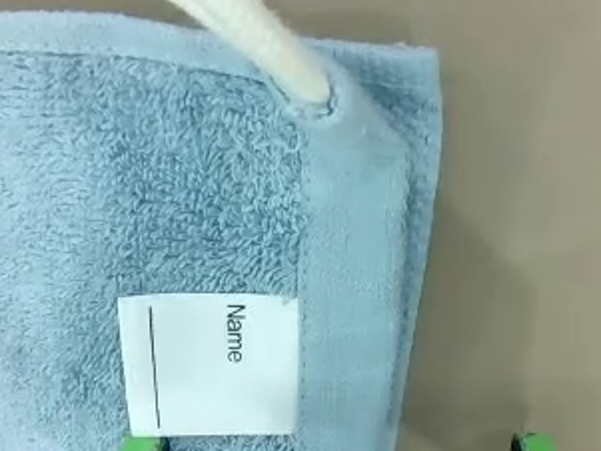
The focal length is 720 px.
Give me the depth of the small white label at x=210, y=362. Answer in a sentence. The estimated depth of the small white label at x=210, y=362 from the camera is 14.4 centimeters.
Give me the depth of the point at x=476, y=148. Answer in a sentence. The estimated depth of the point at x=476, y=148 from the camera is 12.3 centimeters.
Give me the depth of the point at x=242, y=202. Answer in a sentence. The estimated depth of the point at x=242, y=202 from the camera is 13.0 centimeters.
Give me the depth of the point at x=426, y=206. Answer in a sentence. The estimated depth of the point at x=426, y=206 from the camera is 12.7 centimeters.
Give me the depth of the point at x=592, y=222. Answer in a sentence. The estimated depth of the point at x=592, y=222 from the camera is 12.6 centimeters.
